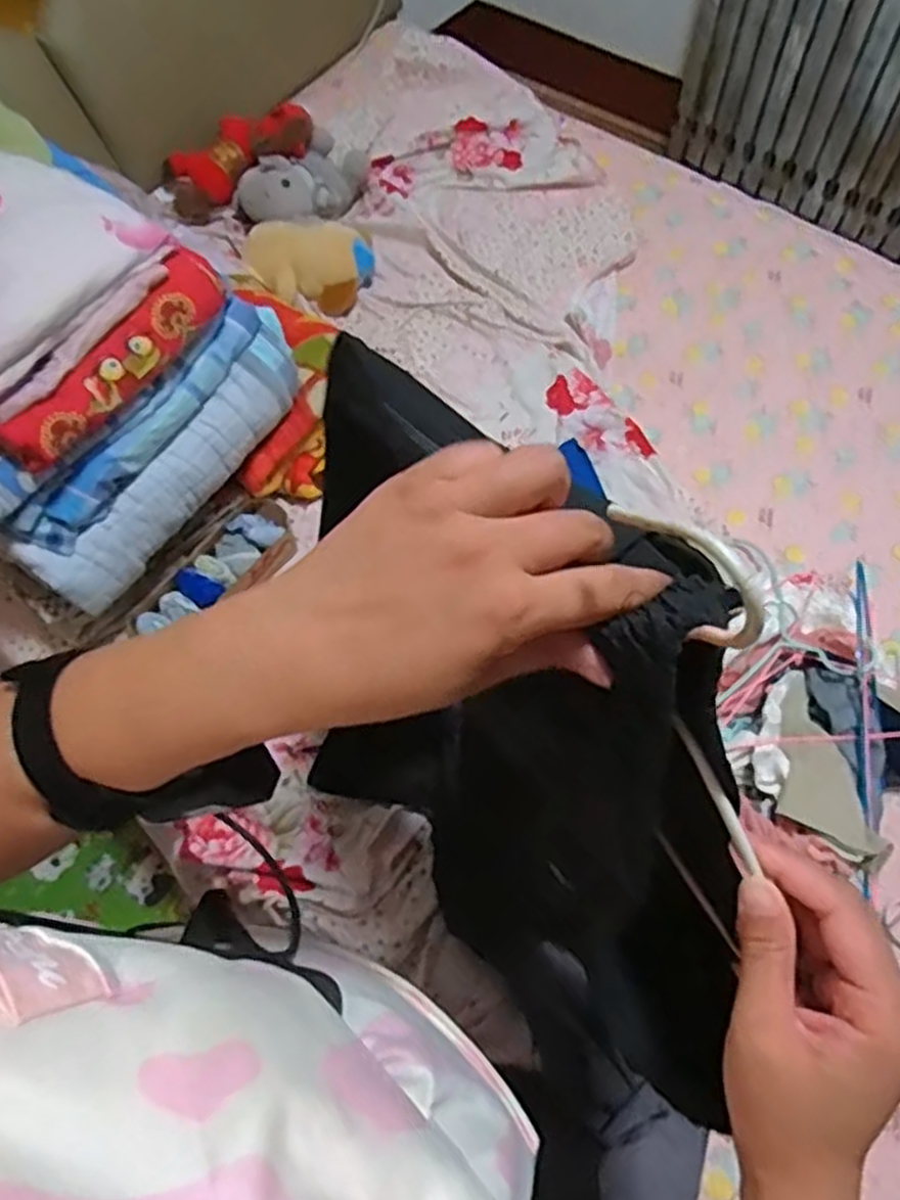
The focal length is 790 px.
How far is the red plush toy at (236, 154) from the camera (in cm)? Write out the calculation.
Opposite edges: (172, 203), (308, 112)
Actual size ≈ 33.1 cm
Size in pixels = sqrt((308 - 172)^2 + (203 - 112)^2) = 164 px
Depth = focal length * actual size / size in pixels = 790 * 33.1 / 164 = 159.4 cm
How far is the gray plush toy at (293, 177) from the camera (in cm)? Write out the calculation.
Opposite edges: (241, 177), (367, 177)
Actual size ≈ 25.4 cm
Size in pixels = 367 - 241 = 126 px
Depth = focal length * actual size / size in pixels = 790 * 25.4 / 126 = 159.3 cm
